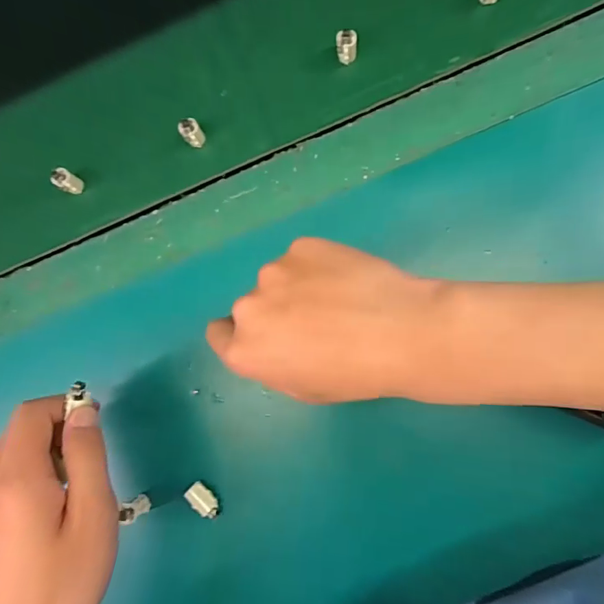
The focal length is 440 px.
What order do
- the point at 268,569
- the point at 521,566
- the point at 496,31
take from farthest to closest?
the point at 268,569 → the point at 496,31 → the point at 521,566

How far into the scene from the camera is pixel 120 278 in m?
0.350

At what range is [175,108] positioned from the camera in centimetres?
35.9

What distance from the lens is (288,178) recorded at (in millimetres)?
343

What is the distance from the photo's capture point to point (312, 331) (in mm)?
206

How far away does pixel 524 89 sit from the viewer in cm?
32.6

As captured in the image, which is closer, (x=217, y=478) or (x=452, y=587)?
(x=452, y=587)

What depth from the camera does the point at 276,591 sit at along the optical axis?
384mm

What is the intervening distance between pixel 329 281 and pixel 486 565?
27.2 cm

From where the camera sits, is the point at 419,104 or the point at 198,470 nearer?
the point at 419,104

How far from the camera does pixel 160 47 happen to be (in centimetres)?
35.8

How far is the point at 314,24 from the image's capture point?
1.166 ft

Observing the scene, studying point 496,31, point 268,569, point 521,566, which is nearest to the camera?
point 521,566

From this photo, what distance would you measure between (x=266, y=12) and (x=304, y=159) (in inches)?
4.85

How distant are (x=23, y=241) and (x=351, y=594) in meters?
0.433

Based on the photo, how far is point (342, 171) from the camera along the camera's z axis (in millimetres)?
339

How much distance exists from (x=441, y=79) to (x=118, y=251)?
0.285 m

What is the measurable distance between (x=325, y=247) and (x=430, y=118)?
17.6 centimetres

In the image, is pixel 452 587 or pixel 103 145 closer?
pixel 452 587

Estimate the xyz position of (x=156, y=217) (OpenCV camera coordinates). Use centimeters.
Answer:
(-11.6, -6.7, 35.2)

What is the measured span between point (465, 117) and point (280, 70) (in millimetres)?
152

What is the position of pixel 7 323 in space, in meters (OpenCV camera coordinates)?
(-0.242, 0.018, 0.361)

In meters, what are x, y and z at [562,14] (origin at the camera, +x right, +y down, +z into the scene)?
(0.202, -0.223, 0.342)
